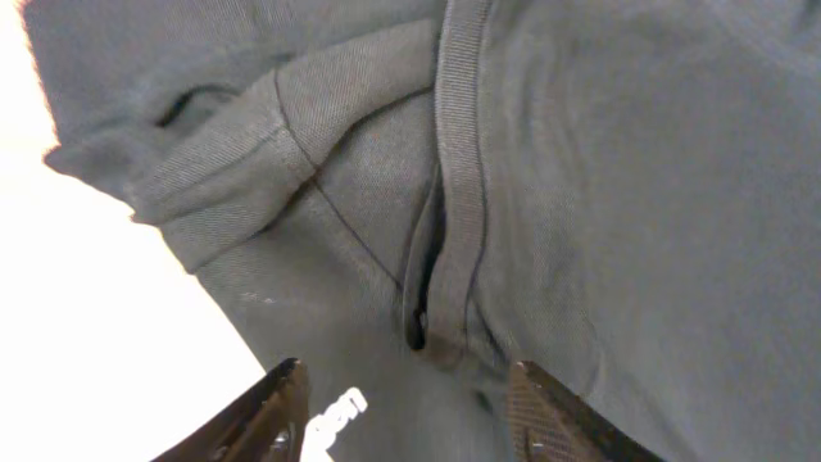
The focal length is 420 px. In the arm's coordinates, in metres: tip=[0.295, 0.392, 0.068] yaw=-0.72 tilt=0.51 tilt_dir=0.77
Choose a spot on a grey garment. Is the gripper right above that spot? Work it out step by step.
Grey garment: pixel (608, 141)
Where the gripper would land: (398, 330)
Gap right in the image ≈ 0.089 m
Gap up in the image ≈ 0.081 m
Image right, in the arm's axes = (cos(yaw), sin(yaw)) = (cos(-0.72), sin(-0.72)) = (0.752, -0.659)
Image up, in the arm's axes = (-sin(yaw), cos(yaw)) = (0.659, 0.752)
Move = gap right × image right + gap up × image up = 0.089 × (0.752, -0.659) + 0.081 × (0.659, 0.752) = (0.120, 0.002) m
New position = tip + move = (0.295, 0.392) + (0.120, 0.002) = (0.415, 0.394) m
Length of the move = √(0.120² + 0.002²) = 0.120 m
Lined up (within 0.02 m)? 0.120 ≥ 0.02, so no
